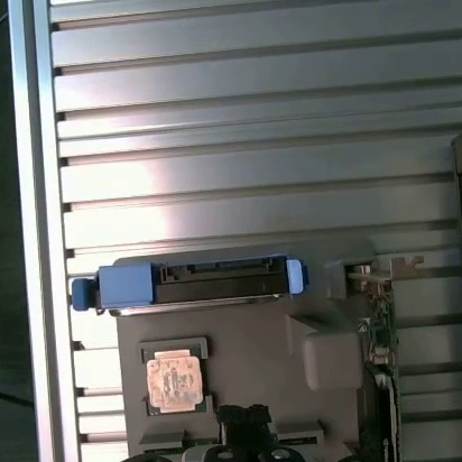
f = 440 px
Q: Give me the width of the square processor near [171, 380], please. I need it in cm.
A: 4.4
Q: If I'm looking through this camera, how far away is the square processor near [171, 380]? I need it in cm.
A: 35.3
